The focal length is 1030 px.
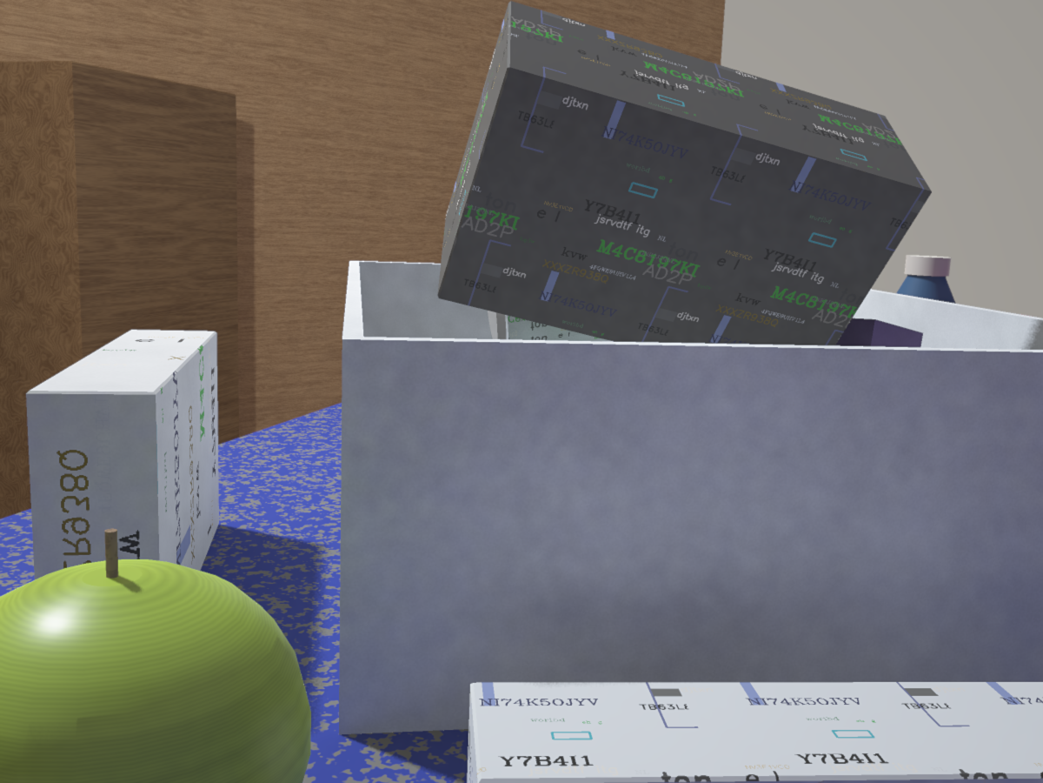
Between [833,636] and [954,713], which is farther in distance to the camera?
[833,636]

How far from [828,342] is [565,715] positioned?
0.249 meters

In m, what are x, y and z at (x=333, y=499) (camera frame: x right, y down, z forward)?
(-0.101, 0.058, 0.554)

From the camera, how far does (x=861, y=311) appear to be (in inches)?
23.49

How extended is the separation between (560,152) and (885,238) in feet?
0.445

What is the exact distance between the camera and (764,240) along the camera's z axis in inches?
16.14

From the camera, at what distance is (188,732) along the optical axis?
7.73 inches

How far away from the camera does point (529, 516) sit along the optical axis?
307 mm

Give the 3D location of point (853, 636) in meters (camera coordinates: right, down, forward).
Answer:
(0.107, 0.079, 0.332)

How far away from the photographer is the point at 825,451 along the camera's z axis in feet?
1.045

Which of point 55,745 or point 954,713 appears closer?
point 55,745

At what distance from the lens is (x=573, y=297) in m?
0.428

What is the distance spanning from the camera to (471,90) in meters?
4.470

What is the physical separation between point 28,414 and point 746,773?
241 millimetres

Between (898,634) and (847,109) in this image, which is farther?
(847,109)

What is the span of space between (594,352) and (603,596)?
0.076 metres

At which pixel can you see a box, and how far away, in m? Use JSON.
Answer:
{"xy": [667, 195], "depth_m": 0.397}

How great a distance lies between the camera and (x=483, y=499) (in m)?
0.304
